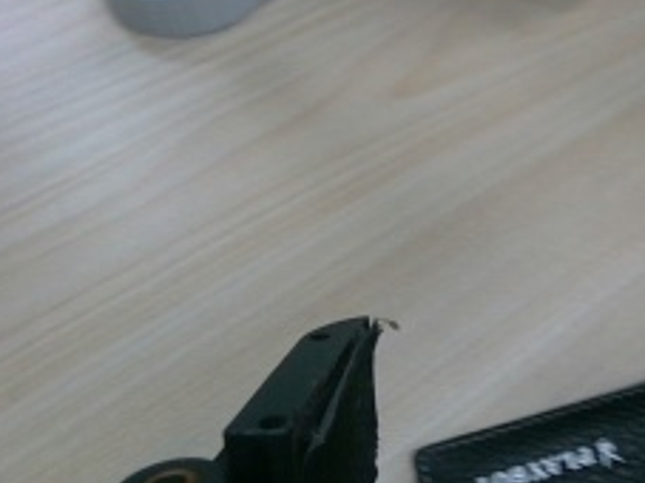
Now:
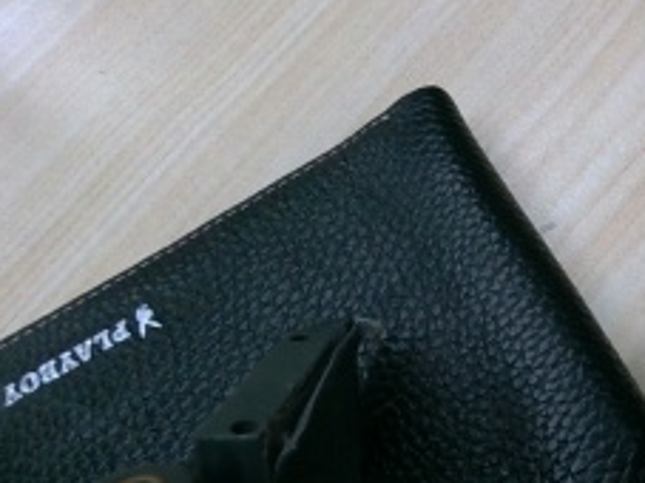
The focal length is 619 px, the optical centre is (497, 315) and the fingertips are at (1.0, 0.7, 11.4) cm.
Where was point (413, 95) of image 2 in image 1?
out of view
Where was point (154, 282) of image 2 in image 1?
[612, 423]
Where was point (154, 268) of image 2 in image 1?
[608, 410]
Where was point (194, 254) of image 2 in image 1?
out of view
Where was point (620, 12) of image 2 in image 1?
out of view
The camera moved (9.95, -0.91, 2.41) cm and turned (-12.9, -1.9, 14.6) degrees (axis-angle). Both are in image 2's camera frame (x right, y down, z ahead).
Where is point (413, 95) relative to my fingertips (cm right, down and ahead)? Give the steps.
In image 1: out of view, so can't triangulate
Depth ≈ 12.7 cm
Right of the camera = (x − centre x) × depth ÷ focal length = (413 − 497) × 12.7 ÷ 619 = -1.7 cm
Down from the camera = (y − centre y) × depth ÷ focal length = (95 − 315) × 12.7 ÷ 619 = -4.5 cm
Offset = (right, down, depth) − fingertips = (-1.7, -4.5, 12.7) − (1.0, 0.7, 11.4) = (-2.7, -5.2, 1.3) cm
Between the fingers? no
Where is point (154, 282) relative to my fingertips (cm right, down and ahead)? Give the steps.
In image 1: (612, 423)
Lens distortion: small
Corrected for the turn = (612, 423) rotated by (12.9, 1.9, -14.6) degrees = (638, 249)
Parallax in x = 638 − 154 = 484 px
Pixels from centre = 638 − 497 = 141 px
Depth = (focal length × move right − pixels from centre × move ahead) ÷ parallax = (619 × 9.95 − 141 × 2.41) ÷ 484 = (6159.05 − 339.81) ÷ 484 = 5819.24 ÷ 484 = 12.0 cm
Right of the camera = (x − centre x) × depth ÷ focal length = (154 − 497) × 12.0 ÷ 619 = -6.6 cm
Down from the camera = (y − centre y) × depth ÷ focal length = (282 − 315) × 12.0 ÷ 619 = -0.6 cm
Offset = (right, down, depth) − fingertips = (-6.6, -0.6, 12.0) − (1.0, 0.7, 11.4) = (-7.6, -1.3, 0.6) cm
Between the fingers? no
